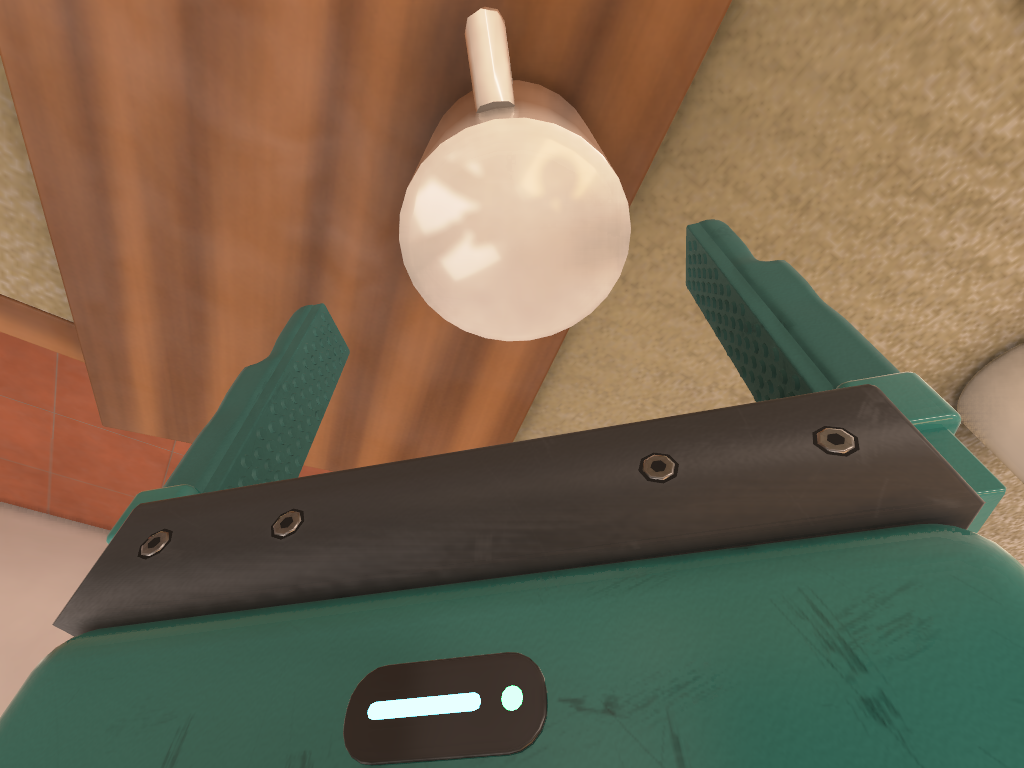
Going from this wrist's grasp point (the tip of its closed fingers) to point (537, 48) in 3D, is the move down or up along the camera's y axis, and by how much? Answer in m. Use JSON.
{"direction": "up", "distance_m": 0.102}

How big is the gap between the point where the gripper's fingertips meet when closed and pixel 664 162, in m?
0.131

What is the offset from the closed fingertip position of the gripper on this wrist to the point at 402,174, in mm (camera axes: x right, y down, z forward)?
(-46, -66, 65)

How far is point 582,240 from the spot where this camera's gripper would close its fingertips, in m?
0.031

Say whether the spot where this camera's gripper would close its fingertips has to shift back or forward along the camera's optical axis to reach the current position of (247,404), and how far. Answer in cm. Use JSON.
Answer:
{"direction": "back", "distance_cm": 3.6}

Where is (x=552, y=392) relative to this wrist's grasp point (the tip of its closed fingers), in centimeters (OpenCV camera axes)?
(2.9, 3.4, 16.7)

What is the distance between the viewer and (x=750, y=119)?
0.707ft

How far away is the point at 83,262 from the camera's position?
23.9 cm

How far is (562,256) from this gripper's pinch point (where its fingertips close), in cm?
2.5

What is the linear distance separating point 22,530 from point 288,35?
2123mm

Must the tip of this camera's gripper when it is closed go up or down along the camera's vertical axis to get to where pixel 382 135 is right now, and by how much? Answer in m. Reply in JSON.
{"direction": "up", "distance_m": 0.078}

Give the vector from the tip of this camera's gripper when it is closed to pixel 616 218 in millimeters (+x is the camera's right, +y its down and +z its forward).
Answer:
(35, -23, 0)

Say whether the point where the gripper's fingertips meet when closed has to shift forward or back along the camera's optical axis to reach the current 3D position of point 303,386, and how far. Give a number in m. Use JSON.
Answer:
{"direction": "back", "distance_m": 0.019}

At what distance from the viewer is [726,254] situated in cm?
11.9

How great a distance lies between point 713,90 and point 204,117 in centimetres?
21.6

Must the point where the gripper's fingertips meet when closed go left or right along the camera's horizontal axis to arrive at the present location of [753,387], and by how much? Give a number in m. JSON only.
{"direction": "right", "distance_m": 0.057}

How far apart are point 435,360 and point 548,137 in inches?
6.52

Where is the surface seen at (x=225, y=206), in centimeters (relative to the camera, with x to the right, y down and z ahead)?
(-13.3, -8.2, 22.3)

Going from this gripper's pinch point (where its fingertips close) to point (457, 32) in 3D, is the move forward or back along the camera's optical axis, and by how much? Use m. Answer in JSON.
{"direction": "forward", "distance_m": 0.032}

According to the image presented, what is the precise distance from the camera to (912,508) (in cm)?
4.9
